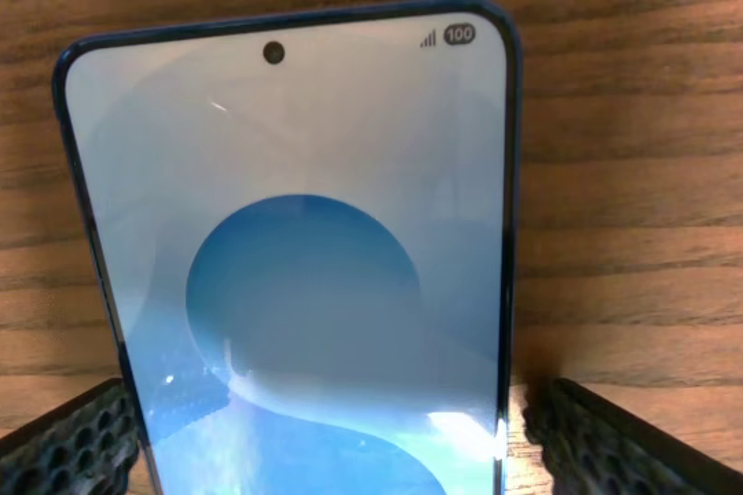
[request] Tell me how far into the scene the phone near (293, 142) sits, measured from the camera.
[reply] about 0.074 meters
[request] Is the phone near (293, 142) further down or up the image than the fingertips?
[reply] up
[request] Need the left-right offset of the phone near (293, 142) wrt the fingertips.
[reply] left by 0.006 meters
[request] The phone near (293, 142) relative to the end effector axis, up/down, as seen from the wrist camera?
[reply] up by 0.055 meters
